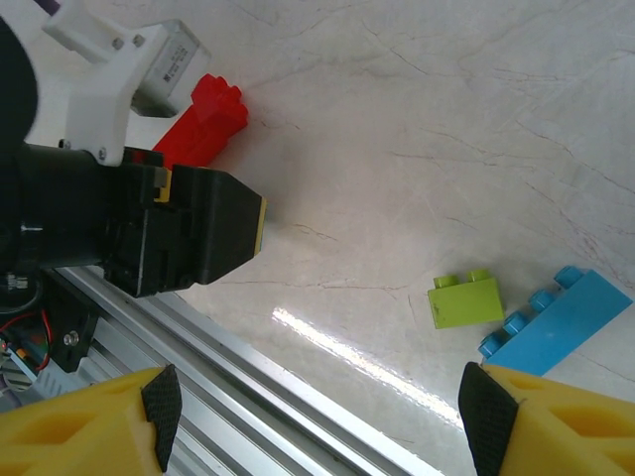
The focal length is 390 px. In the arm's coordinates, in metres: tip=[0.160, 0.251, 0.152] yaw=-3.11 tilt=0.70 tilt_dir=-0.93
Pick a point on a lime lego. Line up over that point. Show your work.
Lime lego: at (466, 300)
Spot straight below the gripper: (428, 323)
Offset right in the image ≈ 0.023 m
Offset up in the image ≈ 0.014 m
Image right, in the arm's axes = (cos(yaw), sin(yaw)) = (cos(-3.11), sin(-3.11)) = (-1.000, -0.032)
Image up, in the arm's axes = (-sin(yaw), cos(yaw)) = (0.032, -1.000)
Move = offset right · image right + offset up · image up = 0.023 · (-1.000, -0.032) + 0.014 · (0.032, -1.000) = (-0.023, -0.015) m
Goal = tip + move = (0.160, 0.251) + (-0.023, -0.015) = (0.137, 0.236) m
Length of the move = √((-0.023)² + (-0.015)²) = 0.027 m
Lined up already (within 0.02 m)? 0.027 ≥ 0.02, so no
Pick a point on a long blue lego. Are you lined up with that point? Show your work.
Long blue lego: at (556, 322)
Spot straight below the gripper: (428, 323)
Offset right in the image ≈ 0.059 m
Offset up in the image ≈ 0.006 m
Image right, in the arm's axes = (cos(yaw), sin(yaw)) = (cos(-3.11), sin(-3.11)) = (-1.000, -0.032)
Image up, in the arm's axes = (-sin(yaw), cos(yaw)) = (0.032, -1.000)
Move = offset right · image right + offset up · image up = 0.059 · (-1.000, -0.032) + 0.006 · (0.032, -1.000) = (-0.059, -0.008) m
Goal = tip + move = (0.160, 0.251) + (-0.059, -0.008) = (0.101, 0.243) m
Length of the move = √((-0.059)² + (-0.008)²) = 0.060 m
Lined up (within 0.02 m)? 0.060 ≥ 0.02, so no
